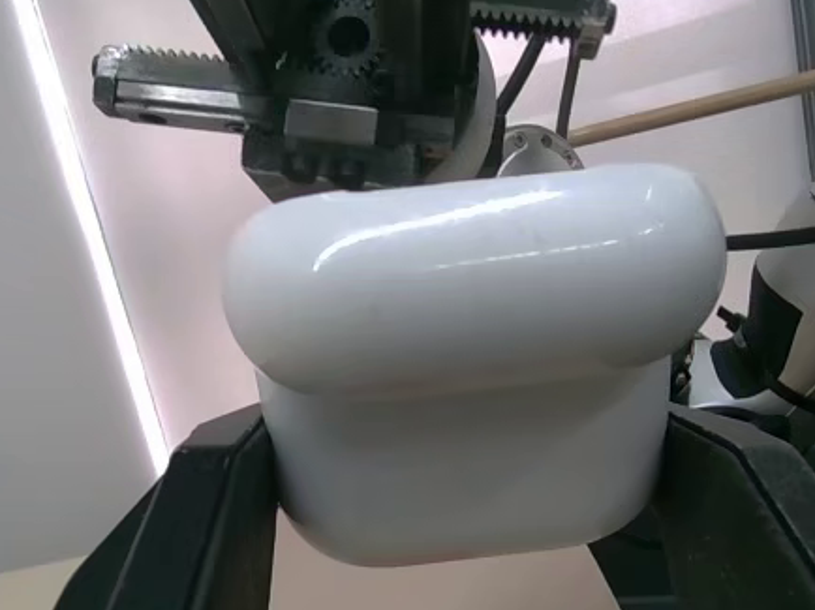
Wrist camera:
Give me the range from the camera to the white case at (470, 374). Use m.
0.075
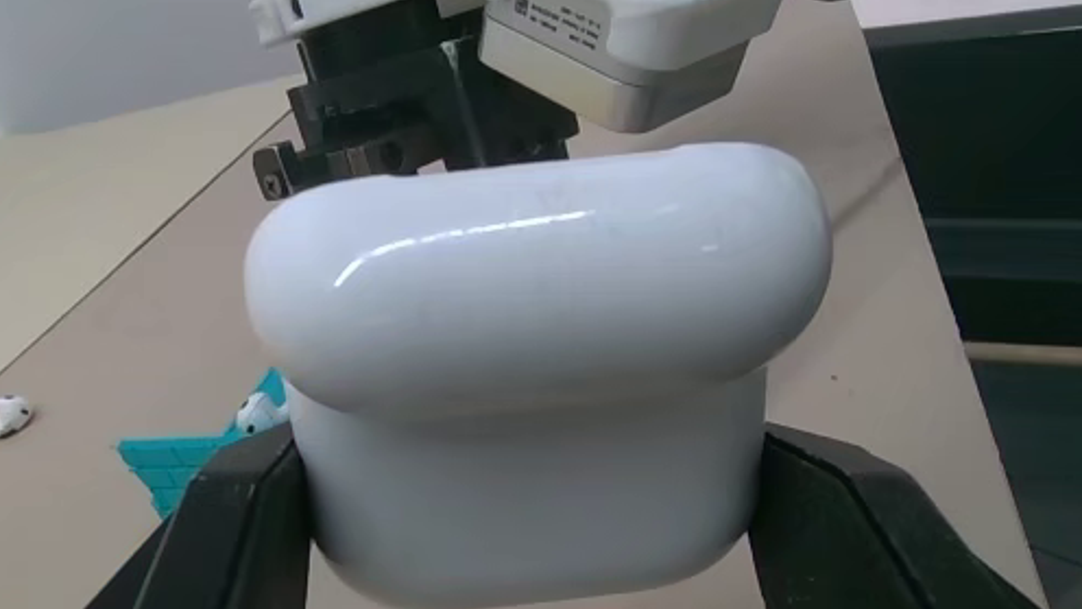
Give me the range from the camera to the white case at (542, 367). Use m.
0.072
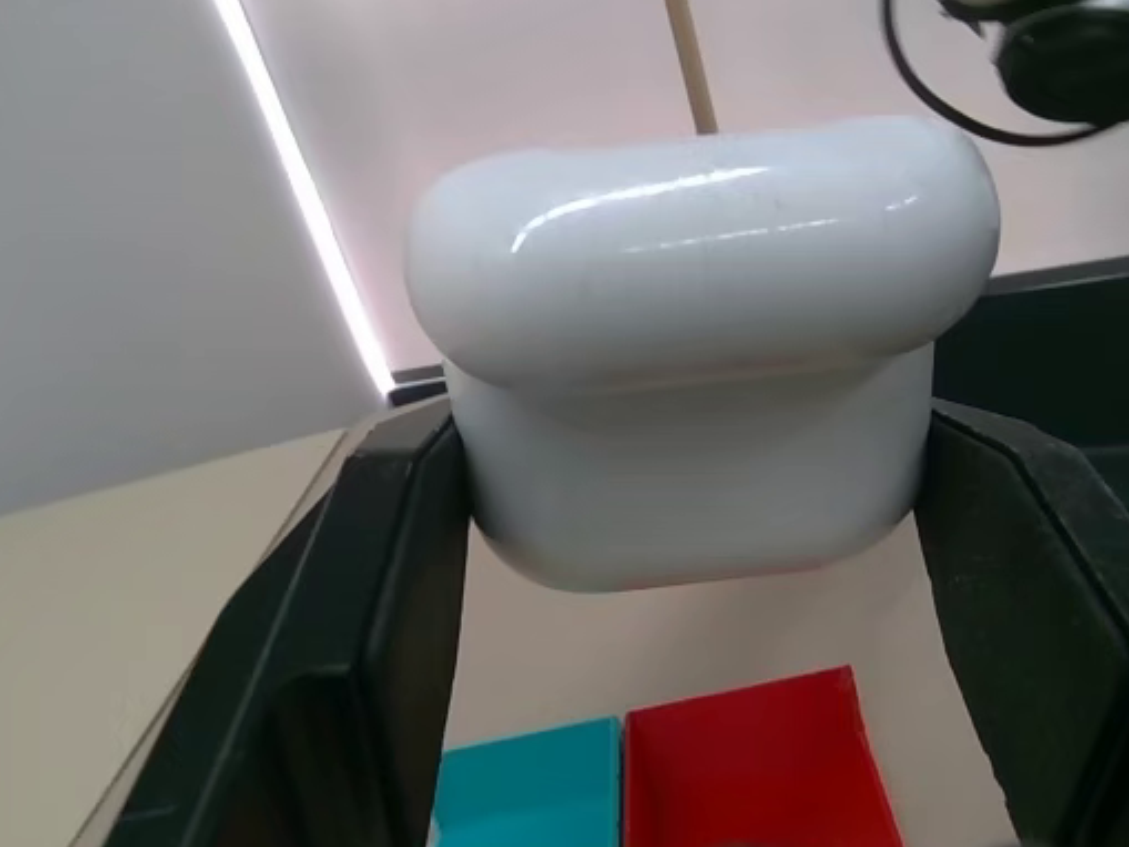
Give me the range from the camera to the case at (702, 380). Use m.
0.077
